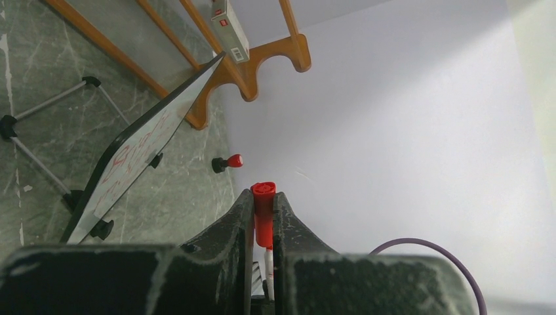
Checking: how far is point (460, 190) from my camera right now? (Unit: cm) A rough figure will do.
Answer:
77
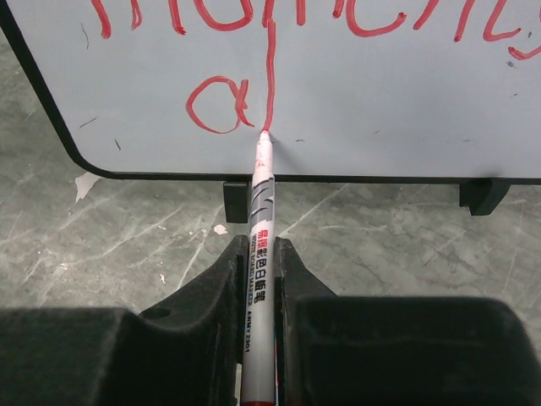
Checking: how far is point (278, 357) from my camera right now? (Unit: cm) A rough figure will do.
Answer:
11
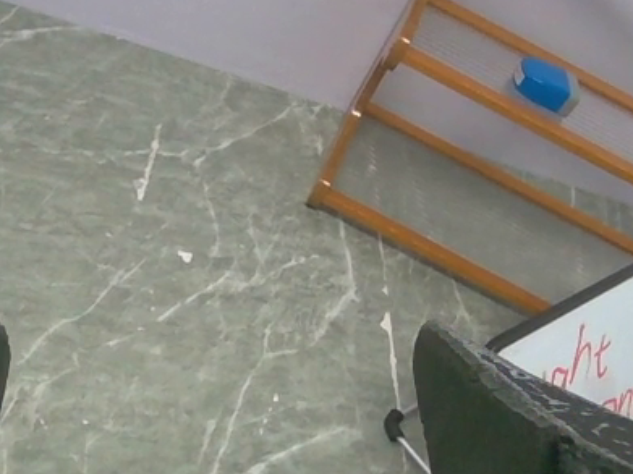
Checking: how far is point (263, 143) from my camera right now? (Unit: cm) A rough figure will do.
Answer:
69
